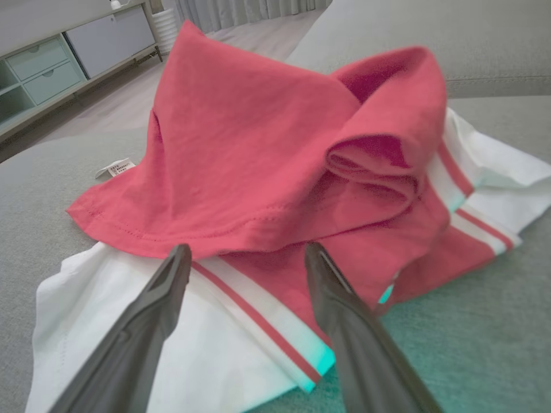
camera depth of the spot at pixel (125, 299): 0.141 m
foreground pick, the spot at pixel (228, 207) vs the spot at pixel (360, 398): the spot at pixel (360, 398)
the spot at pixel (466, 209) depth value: 0.152 m
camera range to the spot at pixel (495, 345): 0.104 m
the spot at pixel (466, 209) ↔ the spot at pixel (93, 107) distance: 2.438 m
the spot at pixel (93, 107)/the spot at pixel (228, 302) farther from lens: the spot at pixel (93, 107)
